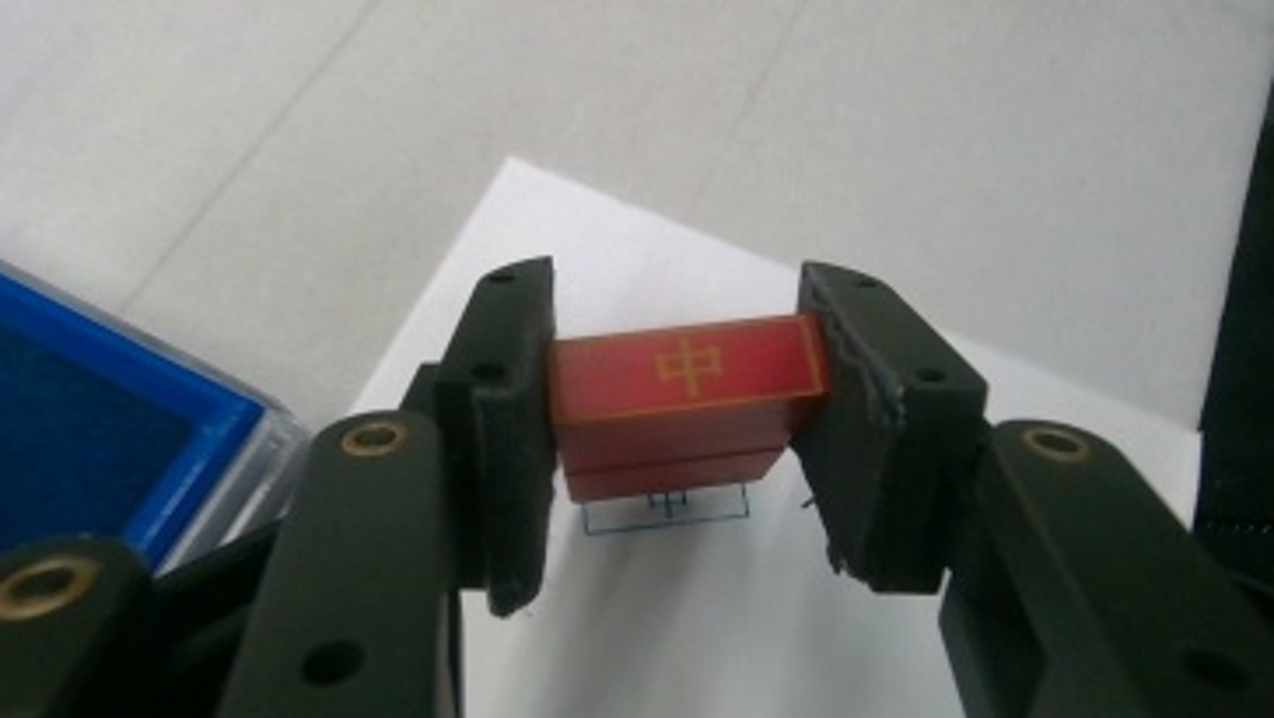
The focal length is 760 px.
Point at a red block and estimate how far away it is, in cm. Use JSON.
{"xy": [680, 404], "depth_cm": 9.6}
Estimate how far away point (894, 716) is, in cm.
12.5
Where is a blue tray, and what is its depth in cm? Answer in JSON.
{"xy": [57, 436], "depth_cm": 12.6}
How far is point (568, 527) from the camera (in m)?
0.14
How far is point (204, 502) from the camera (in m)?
0.12
